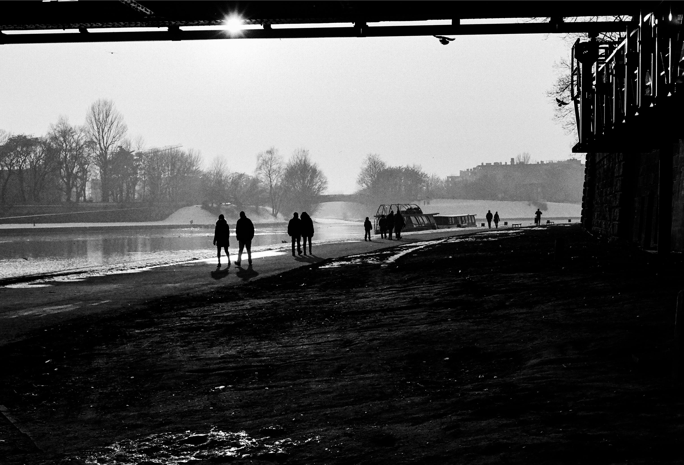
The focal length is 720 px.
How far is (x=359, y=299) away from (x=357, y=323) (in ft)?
8.37

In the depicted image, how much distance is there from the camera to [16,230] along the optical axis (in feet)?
231

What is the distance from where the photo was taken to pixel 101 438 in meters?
5.04

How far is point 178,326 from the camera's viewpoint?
9.88 metres

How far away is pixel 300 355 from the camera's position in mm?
7730

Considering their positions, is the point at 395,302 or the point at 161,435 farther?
the point at 395,302

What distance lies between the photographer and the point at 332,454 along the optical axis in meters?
4.45

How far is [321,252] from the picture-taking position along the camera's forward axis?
26.7 meters

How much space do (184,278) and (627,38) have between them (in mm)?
10849

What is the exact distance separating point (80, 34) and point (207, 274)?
8072 mm

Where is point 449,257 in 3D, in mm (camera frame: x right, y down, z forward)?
(2977, 689, 20031)

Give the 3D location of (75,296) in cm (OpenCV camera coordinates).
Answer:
(-510, 123, 1379)

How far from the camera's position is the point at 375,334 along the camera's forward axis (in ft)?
28.1

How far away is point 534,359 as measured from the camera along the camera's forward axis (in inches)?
258

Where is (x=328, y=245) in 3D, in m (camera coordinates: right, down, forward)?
(-0.58, 0.59, 31.95)

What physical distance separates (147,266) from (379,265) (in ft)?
24.7

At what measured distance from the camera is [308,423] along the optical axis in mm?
5160

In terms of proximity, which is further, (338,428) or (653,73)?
(653,73)

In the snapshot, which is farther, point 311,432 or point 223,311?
point 223,311

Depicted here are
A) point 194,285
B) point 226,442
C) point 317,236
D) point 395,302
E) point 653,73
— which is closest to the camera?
point 226,442

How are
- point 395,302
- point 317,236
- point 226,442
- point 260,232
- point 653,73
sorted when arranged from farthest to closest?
point 260,232 → point 317,236 → point 395,302 → point 653,73 → point 226,442

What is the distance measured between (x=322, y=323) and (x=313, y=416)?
4385mm

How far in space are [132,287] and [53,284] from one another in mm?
2256
